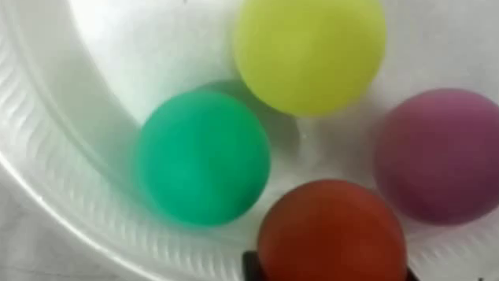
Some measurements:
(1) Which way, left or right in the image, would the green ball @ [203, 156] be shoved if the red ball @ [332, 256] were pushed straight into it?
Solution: left
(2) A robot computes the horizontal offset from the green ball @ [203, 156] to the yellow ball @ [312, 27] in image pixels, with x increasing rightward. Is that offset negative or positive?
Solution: positive
